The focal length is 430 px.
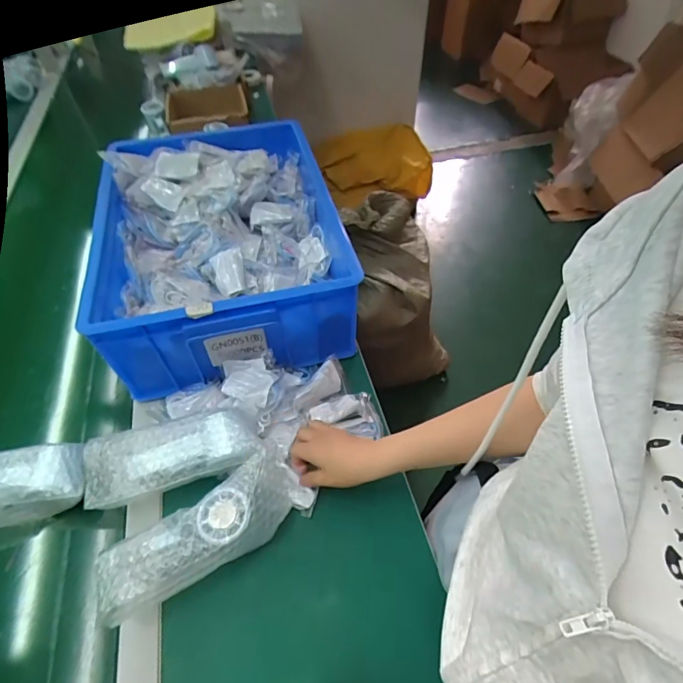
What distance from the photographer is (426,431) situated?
45.8 cm

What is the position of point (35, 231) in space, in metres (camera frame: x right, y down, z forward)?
(-0.851, -0.304, 1.208)

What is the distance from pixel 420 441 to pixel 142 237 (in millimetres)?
517

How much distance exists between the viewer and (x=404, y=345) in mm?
1218

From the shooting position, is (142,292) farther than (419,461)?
Yes

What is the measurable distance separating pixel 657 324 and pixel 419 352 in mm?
1170

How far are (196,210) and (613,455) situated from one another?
65.7 cm

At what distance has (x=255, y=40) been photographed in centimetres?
136.6

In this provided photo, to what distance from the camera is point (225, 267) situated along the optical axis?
655 mm

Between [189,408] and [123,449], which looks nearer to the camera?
[123,449]

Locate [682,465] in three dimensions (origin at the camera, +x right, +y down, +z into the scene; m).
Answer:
(0.135, 0.049, 0.172)

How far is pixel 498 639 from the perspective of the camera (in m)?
0.250

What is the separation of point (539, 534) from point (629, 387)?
10.3cm

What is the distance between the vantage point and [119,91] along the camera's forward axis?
3.306ft

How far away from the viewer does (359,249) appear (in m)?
1.157

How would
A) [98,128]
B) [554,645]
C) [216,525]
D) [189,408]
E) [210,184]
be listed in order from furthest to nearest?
[98,128], [210,184], [189,408], [216,525], [554,645]

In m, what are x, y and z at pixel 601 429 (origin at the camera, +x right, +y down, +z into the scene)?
(0.118, 0.040, 0.197)

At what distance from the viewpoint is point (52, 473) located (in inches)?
19.63

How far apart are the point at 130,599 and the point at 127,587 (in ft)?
0.035

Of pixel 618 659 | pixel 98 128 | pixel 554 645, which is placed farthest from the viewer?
pixel 98 128

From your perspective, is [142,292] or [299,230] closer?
[142,292]

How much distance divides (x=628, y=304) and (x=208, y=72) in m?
1.161

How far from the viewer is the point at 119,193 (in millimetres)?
695
